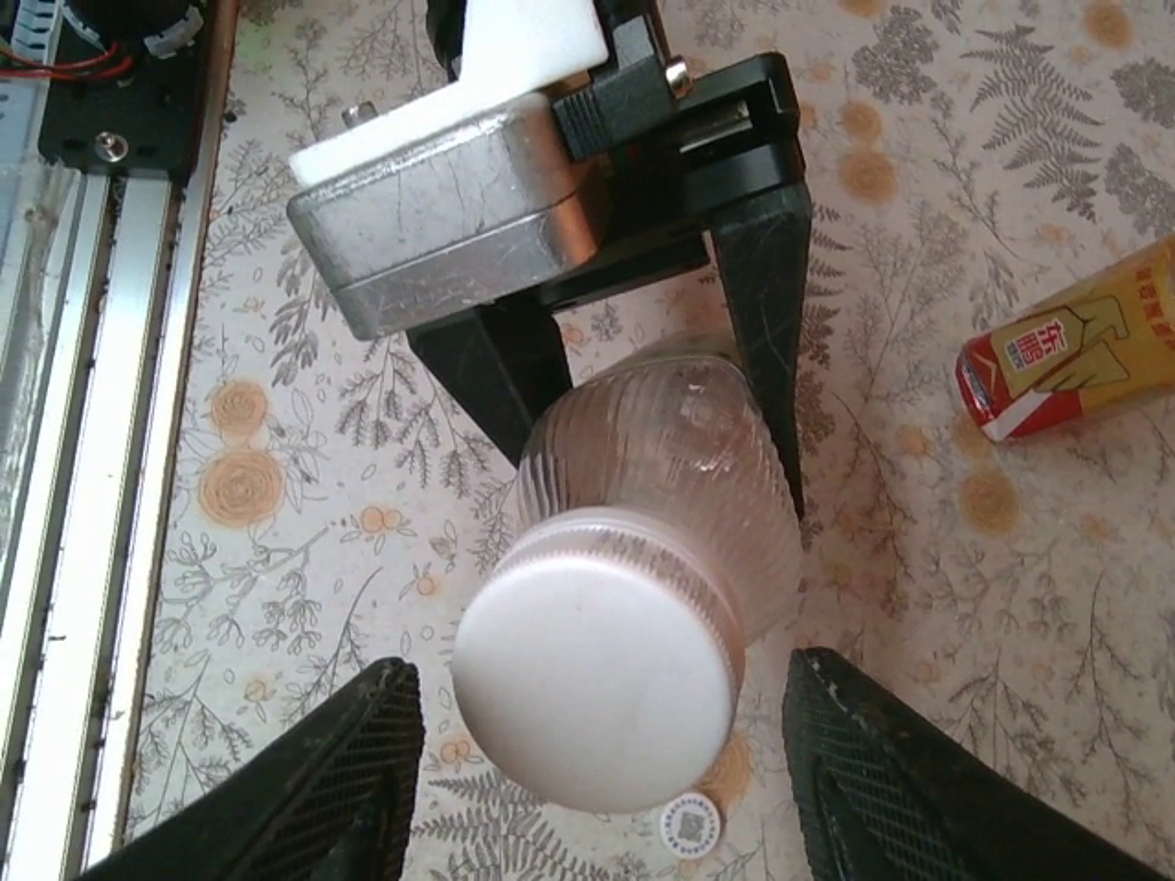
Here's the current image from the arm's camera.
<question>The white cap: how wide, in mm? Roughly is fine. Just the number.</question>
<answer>37</answer>
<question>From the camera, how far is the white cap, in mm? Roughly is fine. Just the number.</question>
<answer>94</answer>
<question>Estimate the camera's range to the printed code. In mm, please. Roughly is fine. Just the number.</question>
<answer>329</answer>
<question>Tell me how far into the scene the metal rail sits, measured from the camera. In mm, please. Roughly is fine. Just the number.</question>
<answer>337</answer>
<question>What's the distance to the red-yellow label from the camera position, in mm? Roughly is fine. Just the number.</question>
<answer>333</answer>
